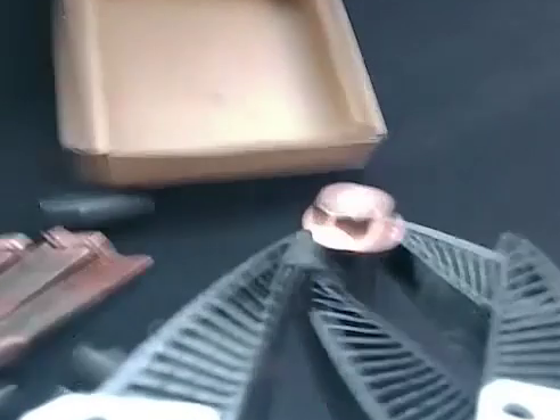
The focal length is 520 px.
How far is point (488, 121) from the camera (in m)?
0.361
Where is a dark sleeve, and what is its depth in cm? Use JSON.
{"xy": [97, 207], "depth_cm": 25.0}
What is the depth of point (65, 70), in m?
0.264
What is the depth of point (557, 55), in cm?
41.5
